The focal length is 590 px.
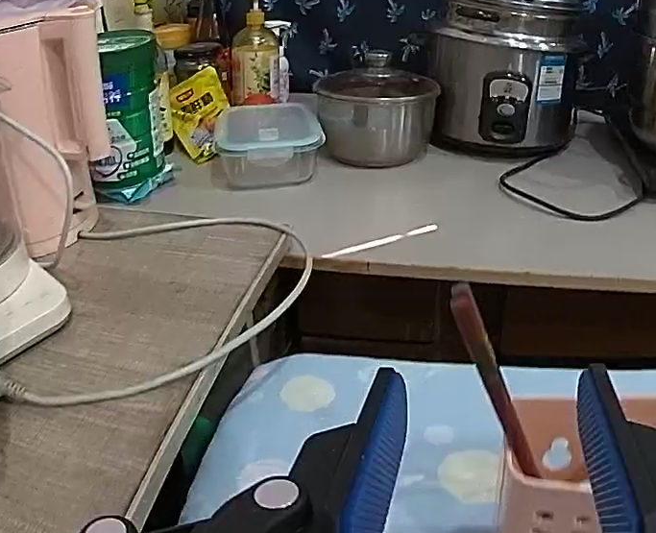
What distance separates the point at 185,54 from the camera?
892 mm

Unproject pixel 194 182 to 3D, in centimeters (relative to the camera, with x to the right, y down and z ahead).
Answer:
(-19.2, -11.3, 81.9)

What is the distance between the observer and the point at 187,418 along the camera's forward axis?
0.407 metres

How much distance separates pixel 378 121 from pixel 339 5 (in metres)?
0.426

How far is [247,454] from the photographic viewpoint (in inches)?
17.68

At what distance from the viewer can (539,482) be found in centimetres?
23.7

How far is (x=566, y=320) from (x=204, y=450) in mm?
483

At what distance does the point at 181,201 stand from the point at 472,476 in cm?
52.2

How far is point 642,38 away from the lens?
0.712 metres

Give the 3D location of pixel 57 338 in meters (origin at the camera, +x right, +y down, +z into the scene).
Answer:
(-0.241, 0.064, 0.477)

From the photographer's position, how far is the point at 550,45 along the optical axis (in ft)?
2.522

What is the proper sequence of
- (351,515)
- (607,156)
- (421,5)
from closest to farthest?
(351,515), (607,156), (421,5)

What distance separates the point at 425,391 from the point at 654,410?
247 millimetres

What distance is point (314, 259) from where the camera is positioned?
63.6cm

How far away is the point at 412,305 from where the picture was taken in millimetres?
771

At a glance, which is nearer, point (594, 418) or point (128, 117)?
point (594, 418)

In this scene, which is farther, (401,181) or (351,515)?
(401,181)

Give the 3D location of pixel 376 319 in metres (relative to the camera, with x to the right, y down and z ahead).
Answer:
(0.065, 0.071, 0.796)

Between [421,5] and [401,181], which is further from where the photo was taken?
[421,5]

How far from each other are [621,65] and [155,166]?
868 millimetres

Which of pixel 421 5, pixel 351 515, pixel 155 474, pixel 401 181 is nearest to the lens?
pixel 351 515

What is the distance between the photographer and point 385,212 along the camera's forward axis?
2.376 ft

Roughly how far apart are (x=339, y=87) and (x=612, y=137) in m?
0.517
